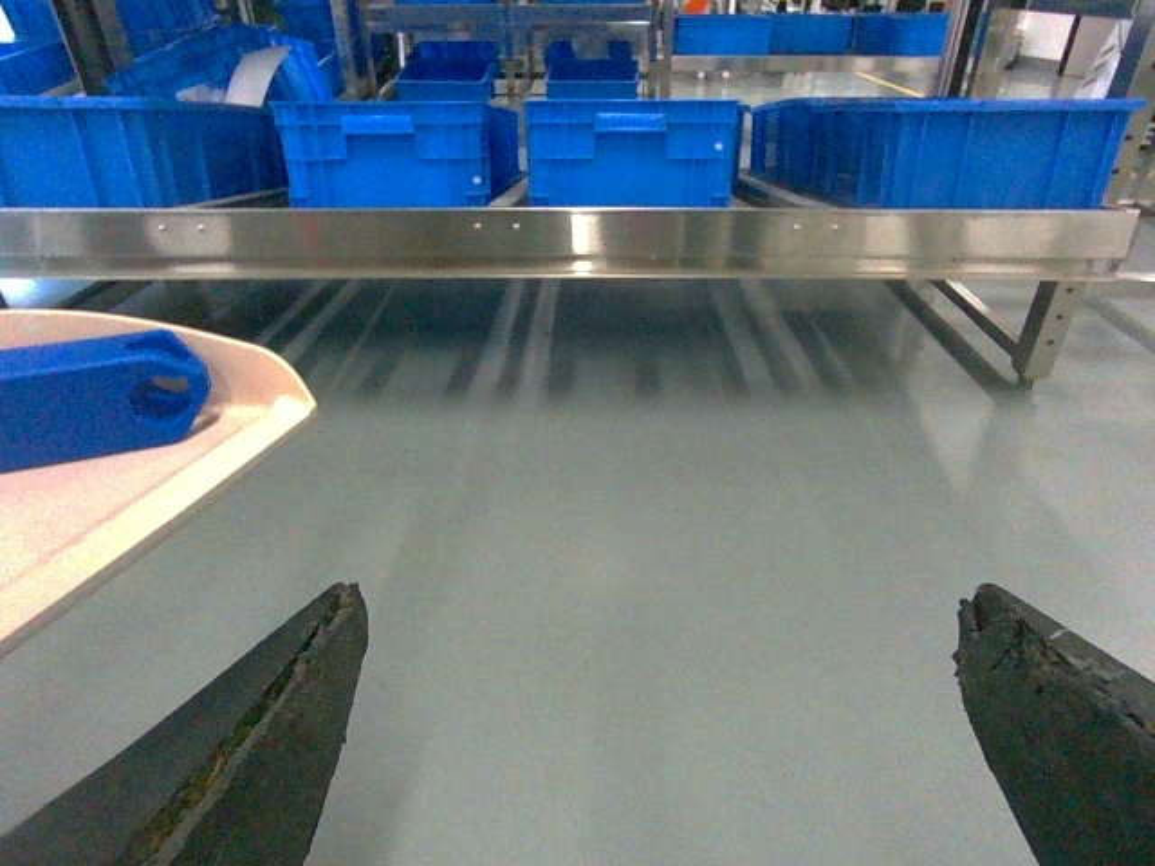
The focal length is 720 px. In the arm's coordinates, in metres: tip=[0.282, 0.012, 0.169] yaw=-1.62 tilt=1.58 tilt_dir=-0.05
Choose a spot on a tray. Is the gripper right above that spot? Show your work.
Tray: at (127, 497)
Going straight down, the gripper lands: below the image
Error right in the image ~ -0.192 m
Error up in the image ~ 0.154 m
Image right, in the arm's axes = (cos(yaw), sin(yaw)) = (cos(-1.62), sin(-1.62)) = (-0.049, -0.999)
Image up, in the arm's axes = (-sin(yaw), cos(yaw)) = (0.999, -0.049)
Move = error right * image right + error up * image up = -0.192 * (-0.049, -0.999) + 0.154 * (0.999, -0.049) = (0.163, 0.184) m
Goal = tip + move = (0.282, 0.012) + (0.163, 0.184) = (0.445, 0.196) m
Length of the move = sqrt(0.163**2 + 0.184**2) = 0.246 m
Lined up (within 0.02 m)? 0.246 >= 0.02, so no
